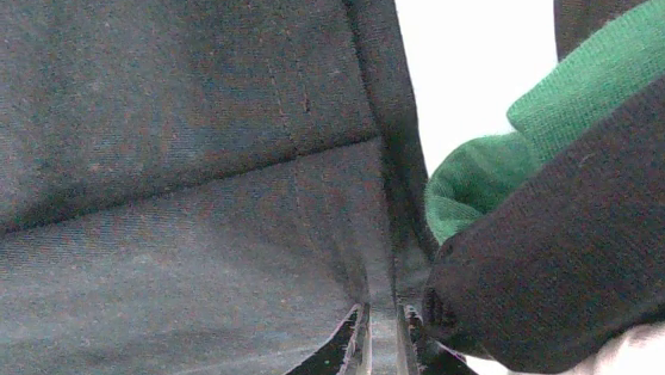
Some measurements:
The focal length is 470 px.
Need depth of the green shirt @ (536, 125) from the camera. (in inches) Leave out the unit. 3
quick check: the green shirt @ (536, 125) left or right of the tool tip right
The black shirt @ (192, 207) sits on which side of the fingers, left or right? left
